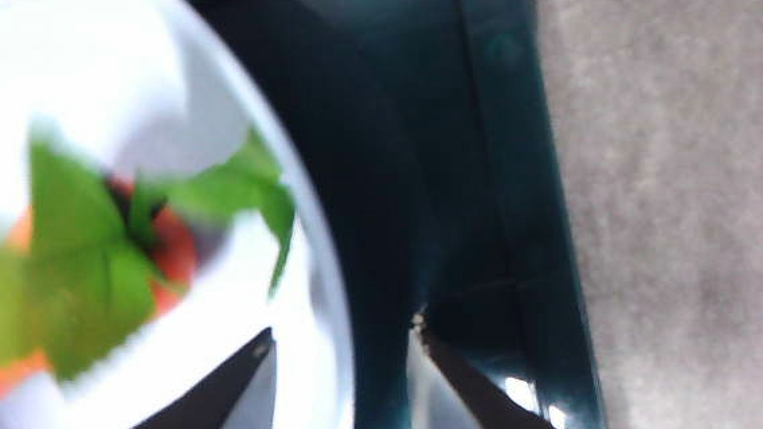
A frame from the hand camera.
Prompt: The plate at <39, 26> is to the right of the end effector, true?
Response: no

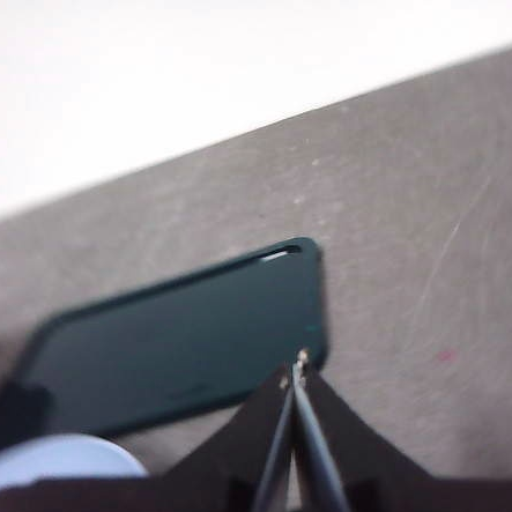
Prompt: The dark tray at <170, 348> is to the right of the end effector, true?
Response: no

